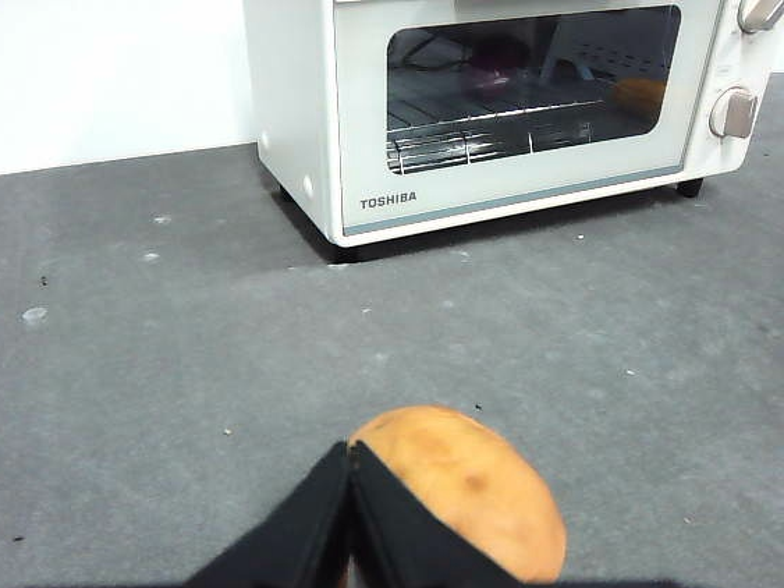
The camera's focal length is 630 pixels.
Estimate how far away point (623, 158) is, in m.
0.489
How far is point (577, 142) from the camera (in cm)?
47.0
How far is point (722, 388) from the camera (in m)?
0.332
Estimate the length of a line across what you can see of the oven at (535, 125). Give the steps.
Real size ≈ 40.0 cm
Edge pixels: (254, 125), (754, 125)
Apparent size = 754 - 254 = 500 px
